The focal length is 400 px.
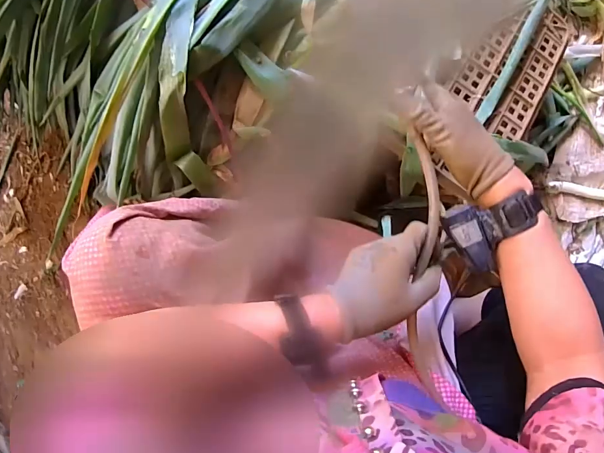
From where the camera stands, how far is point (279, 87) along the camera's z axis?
50.8cm

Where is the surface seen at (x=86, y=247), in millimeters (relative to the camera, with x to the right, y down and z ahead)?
(-204, 25, 341)

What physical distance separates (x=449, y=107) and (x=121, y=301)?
373 millimetres

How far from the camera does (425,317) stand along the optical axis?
0.53 meters

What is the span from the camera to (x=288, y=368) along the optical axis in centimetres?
33.4

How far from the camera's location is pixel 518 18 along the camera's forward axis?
0.55 m

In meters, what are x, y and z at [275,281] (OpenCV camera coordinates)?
(-0.033, 0.068, 0.493)

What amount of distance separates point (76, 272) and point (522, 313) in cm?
42.6

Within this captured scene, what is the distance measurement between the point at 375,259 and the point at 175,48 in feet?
1.12

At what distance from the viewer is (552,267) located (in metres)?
0.32

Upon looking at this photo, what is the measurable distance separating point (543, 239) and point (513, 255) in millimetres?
35

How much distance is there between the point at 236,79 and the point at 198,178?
0.15m

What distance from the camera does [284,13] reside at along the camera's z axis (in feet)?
1.55

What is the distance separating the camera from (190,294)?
1.188 ft

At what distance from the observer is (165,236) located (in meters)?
0.37

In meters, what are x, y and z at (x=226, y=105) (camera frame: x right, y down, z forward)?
(-0.102, -0.158, 0.508)

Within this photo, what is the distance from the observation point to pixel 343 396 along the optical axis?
31.3cm
